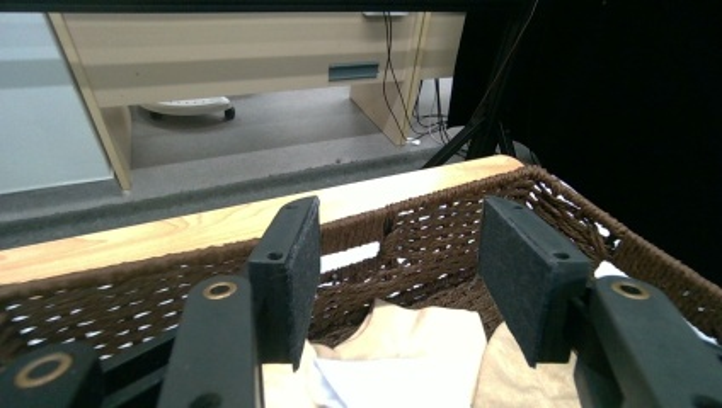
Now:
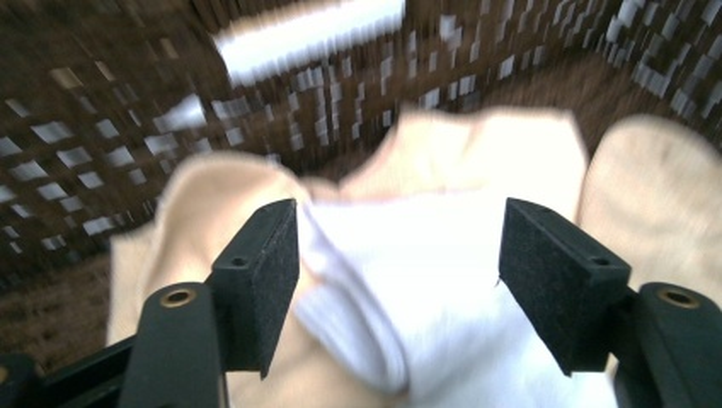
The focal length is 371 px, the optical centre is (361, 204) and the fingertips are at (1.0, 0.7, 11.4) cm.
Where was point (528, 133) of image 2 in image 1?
[450, 323]
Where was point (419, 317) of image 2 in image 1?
out of view
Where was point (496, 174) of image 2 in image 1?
[431, 348]
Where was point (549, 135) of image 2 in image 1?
[464, 323]
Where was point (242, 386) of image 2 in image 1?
out of view
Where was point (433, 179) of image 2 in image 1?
[392, 348]
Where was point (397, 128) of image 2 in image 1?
[372, 311]
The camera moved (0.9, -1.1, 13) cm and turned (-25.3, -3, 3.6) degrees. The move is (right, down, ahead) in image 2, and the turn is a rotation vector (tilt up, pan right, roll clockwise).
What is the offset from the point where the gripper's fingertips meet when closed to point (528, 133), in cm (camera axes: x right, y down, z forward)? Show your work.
Same point in image 1: (450, 323)
Lens distortion: small
Corrected for the turn = (450, 323) rotated by (25.3, 3, -3.6) degrees = (469, 149)
Parallax in x = 469 - 528 = -59 px
Pixels from centre = 469 - 361 = 108 px
Depth = (focal length * move right - pixels from centre * move ahead) / parallax = (371 * 0.9 - 108 * 13) / (-59) = (333.9 - 1404) / (-59) = -1070.1 / (-59) = 18.1 cm
Right of the camera = (x - centre x) * depth / focal length = (528 - 361) * 18.1 / 371 = 8.1 cm
Down from the camera = (y - centre y) * depth / focal length = (133 - 204) * 18.1 / 371 = -3.5 cm
From the fingertips = (right, down, depth) - fingertips = (8.1, -3.5, 18.1) - (1.0, 0.7, 11.4) = (7.1, -4.2, 6.7) cm
Between the fingers? no
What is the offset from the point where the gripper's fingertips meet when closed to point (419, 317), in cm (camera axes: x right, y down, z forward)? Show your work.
Same point in image 1: out of view, so can't triangulate
Estimated depth ≈ 11.6 cm
Right of the camera = (x - centre x) * depth / focal length = (419 - 361) * 11.6 / 371 = 1.8 cm
Down from the camera = (y - centre y) * depth / focal length = (317 - 204) * 11.6 / 371 = 3.5 cm
From the fingertips = (right, down, depth) - fingertips = (1.8, 3.5, 11.6) - (1.0, 0.7, 11.4) = (0.8, 2.8, 0.2) cm
Between the fingers? no
